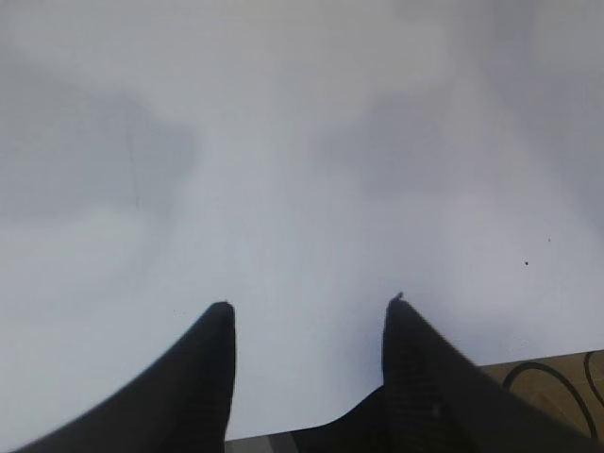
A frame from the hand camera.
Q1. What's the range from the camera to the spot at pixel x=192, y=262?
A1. 10.6 inches

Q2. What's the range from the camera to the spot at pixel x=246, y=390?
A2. 11.2 inches

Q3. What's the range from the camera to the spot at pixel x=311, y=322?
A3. 11.4 inches

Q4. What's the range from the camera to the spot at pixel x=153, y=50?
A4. 10.0 inches

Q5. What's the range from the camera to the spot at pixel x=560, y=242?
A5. 12.8 inches

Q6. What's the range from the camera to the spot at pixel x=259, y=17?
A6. 10.5 inches

